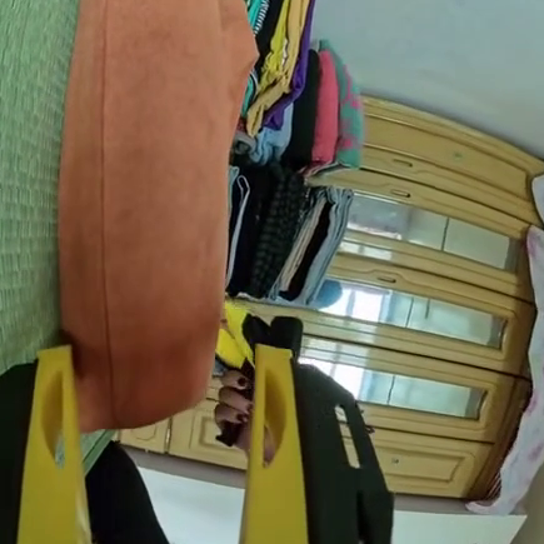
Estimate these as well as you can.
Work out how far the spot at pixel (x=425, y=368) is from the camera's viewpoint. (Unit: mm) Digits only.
2115
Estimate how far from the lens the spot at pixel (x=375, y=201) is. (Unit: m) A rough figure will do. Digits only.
2.08
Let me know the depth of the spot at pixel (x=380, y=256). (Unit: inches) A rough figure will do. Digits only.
81
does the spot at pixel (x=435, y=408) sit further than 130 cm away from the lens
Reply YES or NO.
YES
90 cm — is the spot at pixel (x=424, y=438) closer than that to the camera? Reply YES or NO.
NO
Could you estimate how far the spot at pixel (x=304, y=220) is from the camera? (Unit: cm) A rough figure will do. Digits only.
149
